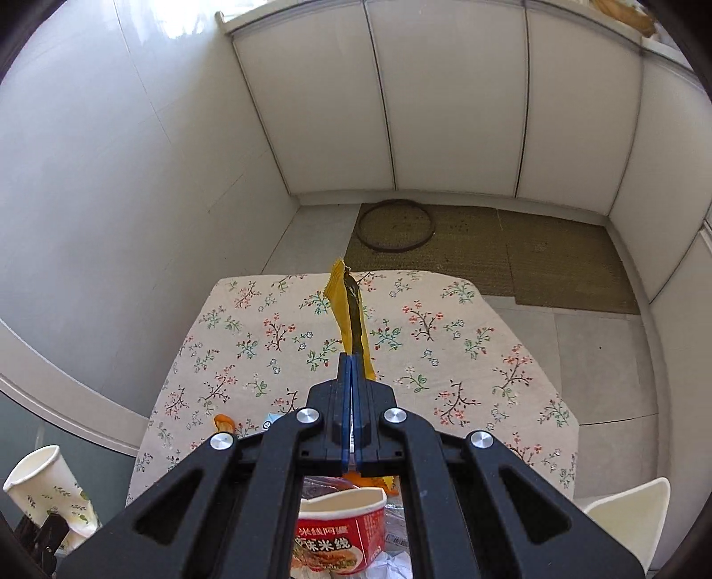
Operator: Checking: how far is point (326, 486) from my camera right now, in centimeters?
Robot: Around 21 cm.
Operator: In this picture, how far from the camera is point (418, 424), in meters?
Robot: Roughly 0.07 m from the viewpoint.
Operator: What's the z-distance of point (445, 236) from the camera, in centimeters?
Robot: 80 cm or so.
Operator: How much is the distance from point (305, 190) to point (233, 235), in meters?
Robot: Just about 0.35 m.
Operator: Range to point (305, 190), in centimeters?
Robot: I'd say 95 cm.
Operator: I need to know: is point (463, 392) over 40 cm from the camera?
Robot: no
